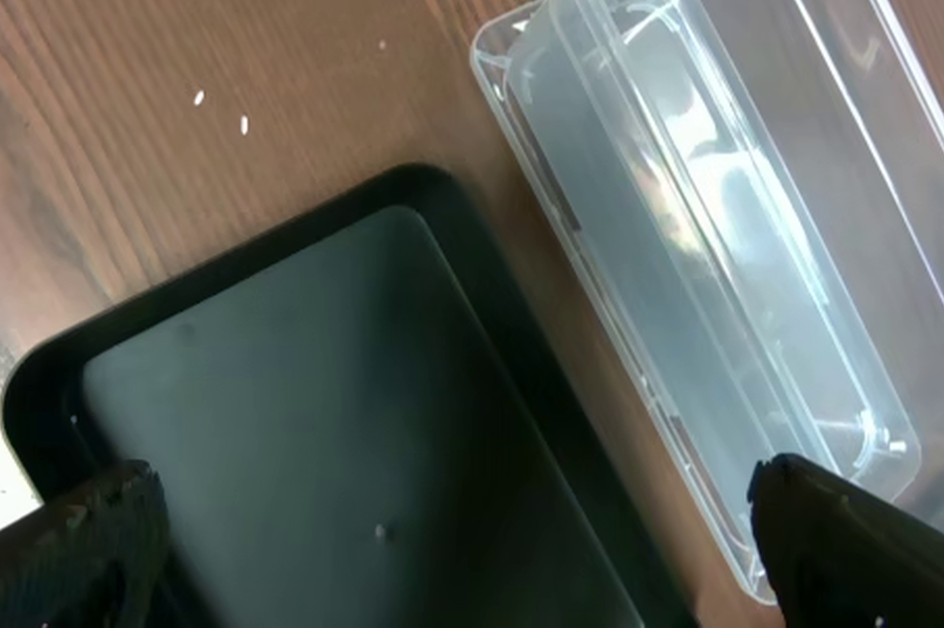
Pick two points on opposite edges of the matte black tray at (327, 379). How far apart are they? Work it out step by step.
Physical size ≈ 18.9 cm
Edge pixels: (161, 592), (564, 379)
Apparent size = √((564 - 161)² + (592 - 379)²) = 456 px
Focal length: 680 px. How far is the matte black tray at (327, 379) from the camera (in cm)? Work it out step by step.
Depth = focal length · physical size / apparent size = 680 · 18.9 / 456 = 28.2 cm
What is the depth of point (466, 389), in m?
0.312
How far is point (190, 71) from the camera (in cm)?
29.3
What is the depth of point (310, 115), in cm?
30.7
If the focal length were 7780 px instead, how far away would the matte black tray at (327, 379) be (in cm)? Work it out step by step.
Depth = focal length · physical size / apparent size = 7780 · 18.9 / 456 = 322.5 cm
